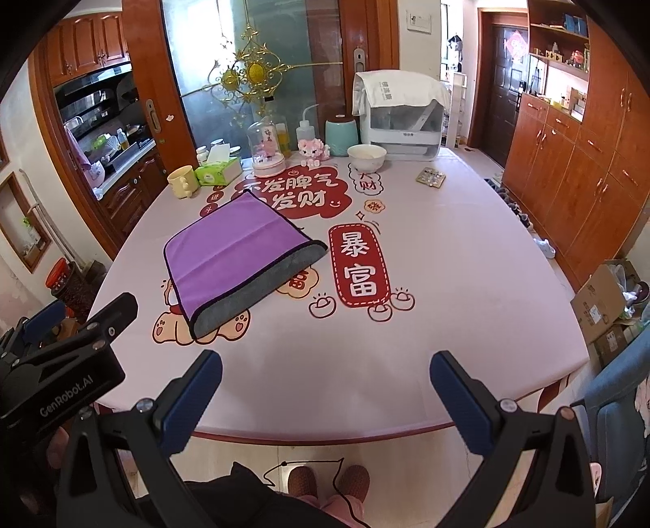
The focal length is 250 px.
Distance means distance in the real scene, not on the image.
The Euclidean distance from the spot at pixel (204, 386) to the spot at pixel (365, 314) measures 32.5 cm.
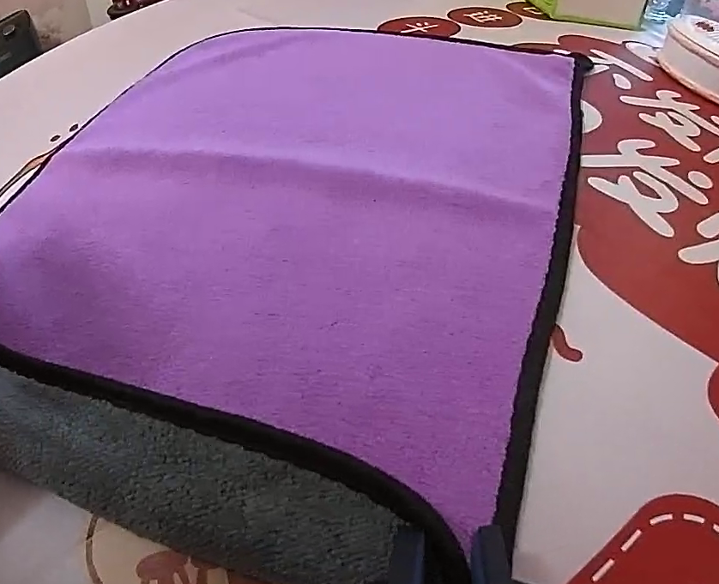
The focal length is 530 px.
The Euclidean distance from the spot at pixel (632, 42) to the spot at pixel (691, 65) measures 8.7 cm.
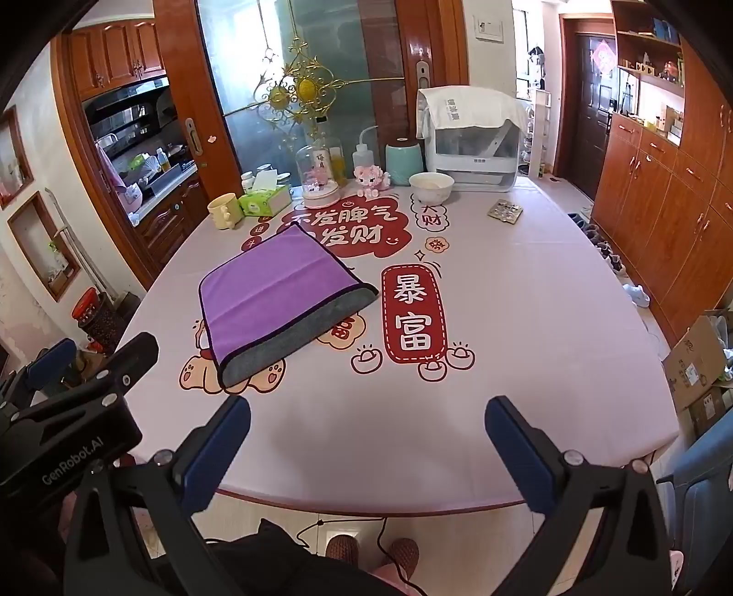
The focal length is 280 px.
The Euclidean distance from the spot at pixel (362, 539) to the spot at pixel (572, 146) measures 388.5 cm.
